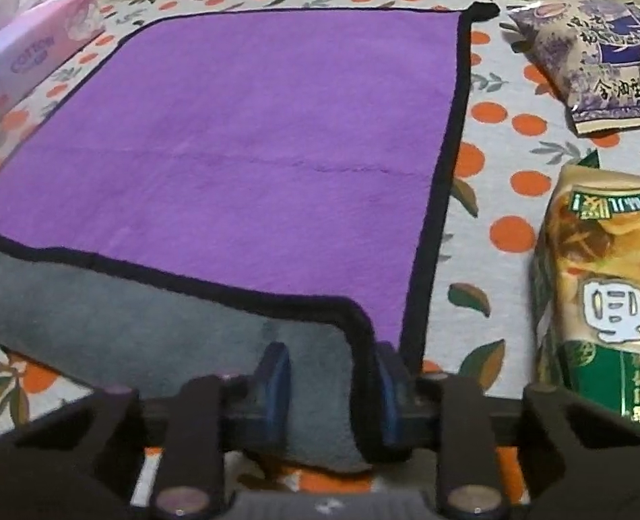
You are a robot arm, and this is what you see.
Work out whether the surface at (73, 139) or the surface at (151, 325) is the more distant one. Of the two, the surface at (73, 139) and the surface at (151, 325), the farther is the surface at (73, 139).
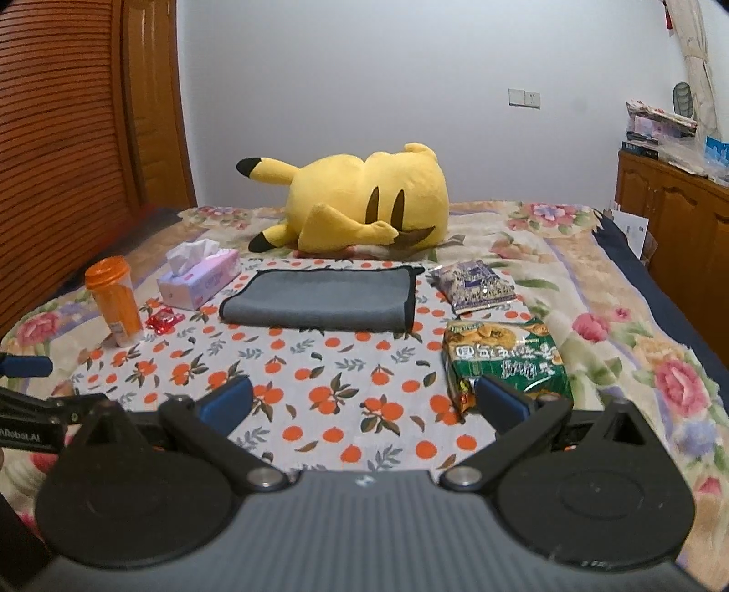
Work out whether the surface at (528, 243) or the surface at (348, 386) is the more distant one. Of the two, the surface at (528, 243) and the surface at (348, 386), the farther is the surface at (528, 243).
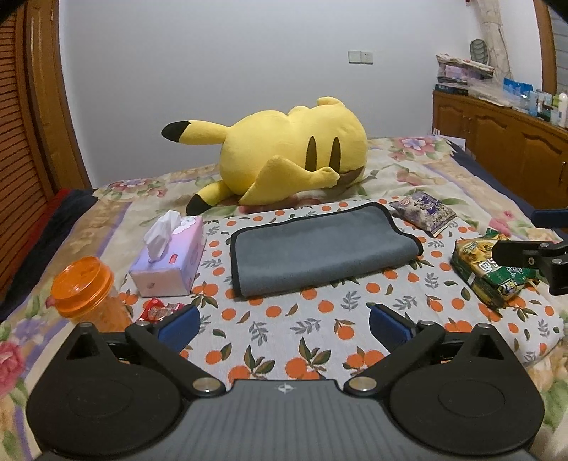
Work out whether the surface at (235, 65) or the surface at (345, 221) is the more distant one. Of the two, the surface at (235, 65) and the surface at (345, 221), the farther is the surface at (235, 65).
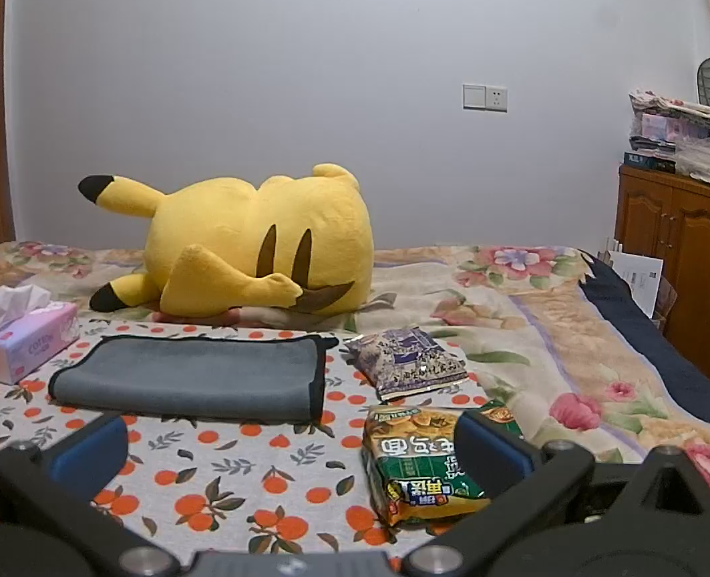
Work out whether the surface at (298, 285) or the surface at (185, 53) is the more distant one. Of the two, the surface at (298, 285) and the surface at (185, 53), the farther is the surface at (185, 53).
